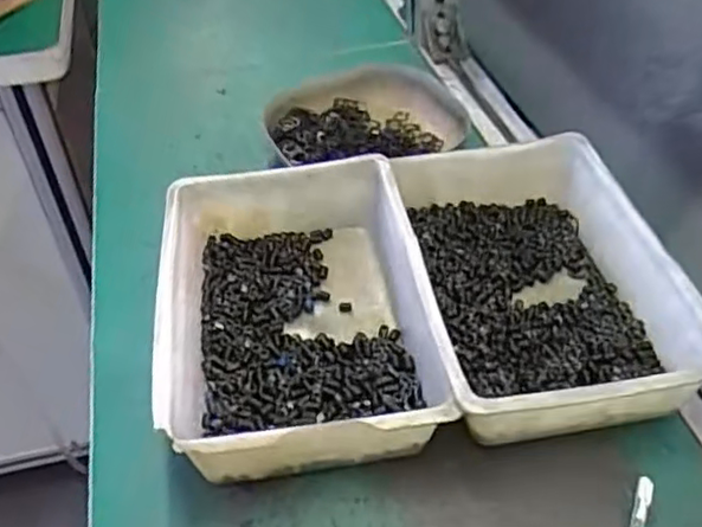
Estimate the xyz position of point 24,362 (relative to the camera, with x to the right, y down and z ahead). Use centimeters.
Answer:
(-37.9, 11.5, 83.5)

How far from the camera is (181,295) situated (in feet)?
1.291

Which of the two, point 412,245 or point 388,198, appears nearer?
point 412,245

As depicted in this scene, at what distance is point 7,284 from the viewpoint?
0.824 metres

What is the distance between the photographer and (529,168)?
457 mm

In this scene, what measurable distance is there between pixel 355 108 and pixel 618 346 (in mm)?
300

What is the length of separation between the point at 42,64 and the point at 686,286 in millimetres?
613

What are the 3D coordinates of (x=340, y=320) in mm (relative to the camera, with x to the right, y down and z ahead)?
(-6, 34, 424)

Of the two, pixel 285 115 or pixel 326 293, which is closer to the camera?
pixel 326 293

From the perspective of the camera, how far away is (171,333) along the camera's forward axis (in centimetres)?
35.6

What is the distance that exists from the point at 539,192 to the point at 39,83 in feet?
1.662

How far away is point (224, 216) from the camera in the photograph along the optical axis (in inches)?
18.53

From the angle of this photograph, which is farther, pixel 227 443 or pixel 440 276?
pixel 440 276

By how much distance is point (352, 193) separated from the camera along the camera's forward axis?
45.9cm

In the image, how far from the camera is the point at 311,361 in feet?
1.286

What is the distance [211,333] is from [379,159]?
15.1 centimetres

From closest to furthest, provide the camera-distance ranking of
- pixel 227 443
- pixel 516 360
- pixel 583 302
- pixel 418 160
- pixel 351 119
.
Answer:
pixel 227 443
pixel 516 360
pixel 583 302
pixel 418 160
pixel 351 119

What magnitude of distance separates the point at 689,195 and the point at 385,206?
0.254 meters

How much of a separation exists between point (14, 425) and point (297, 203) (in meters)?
0.574

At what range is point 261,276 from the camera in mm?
442

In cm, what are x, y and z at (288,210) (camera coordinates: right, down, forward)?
(-4.1, -3.5, 46.9)

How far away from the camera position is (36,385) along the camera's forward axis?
83.9cm

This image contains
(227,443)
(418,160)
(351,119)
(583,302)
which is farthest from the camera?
(351,119)
